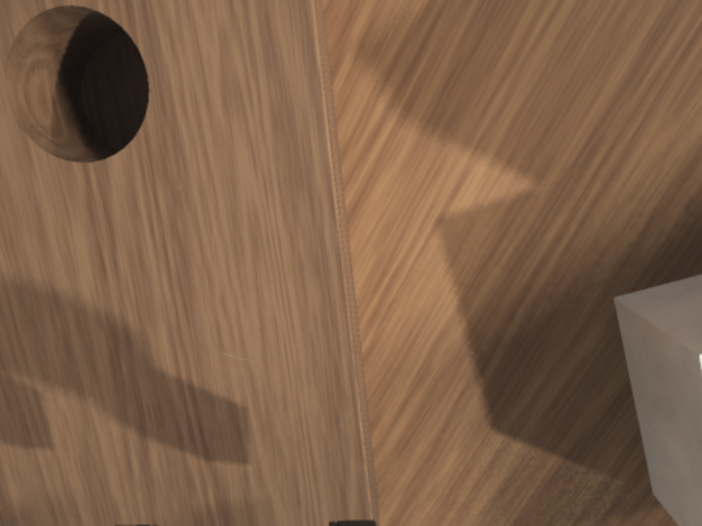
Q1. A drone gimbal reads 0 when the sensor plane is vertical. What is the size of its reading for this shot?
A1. 78°

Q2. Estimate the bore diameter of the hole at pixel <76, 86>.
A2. 0.034 m

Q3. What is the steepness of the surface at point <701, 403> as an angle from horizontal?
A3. 89°

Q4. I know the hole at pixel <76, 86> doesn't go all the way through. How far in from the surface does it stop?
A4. 0.043 m

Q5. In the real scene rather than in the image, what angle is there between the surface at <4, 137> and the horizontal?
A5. 0°

